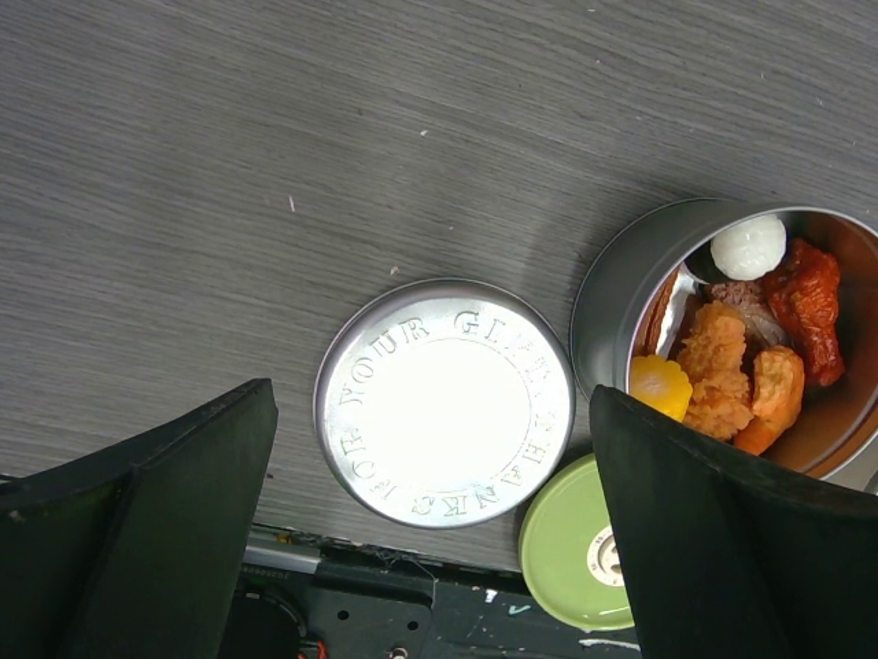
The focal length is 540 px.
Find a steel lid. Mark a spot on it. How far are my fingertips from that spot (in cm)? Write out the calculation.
Where the fingertips would meet: pixel (431, 393), depth: about 14.9 cm
Steel lid: pixel (446, 404), depth: about 26.6 cm
Forward = object depth - fingertip depth = 26.6 - 14.9 = 11.7 cm
Right of the fingertips: about 0.6 cm
Down from the fingertips: about 1.9 cm
Distance = sqrt(forward^2 + right^2 + down^2) = sqrt(11.7^2 + 0.6^2 + 1.9^2) = 11.9 cm
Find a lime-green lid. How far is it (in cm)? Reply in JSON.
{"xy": [568, 555], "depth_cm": 30.0}
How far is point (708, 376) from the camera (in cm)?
25.9
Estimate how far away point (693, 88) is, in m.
0.255
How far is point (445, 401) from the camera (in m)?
0.265
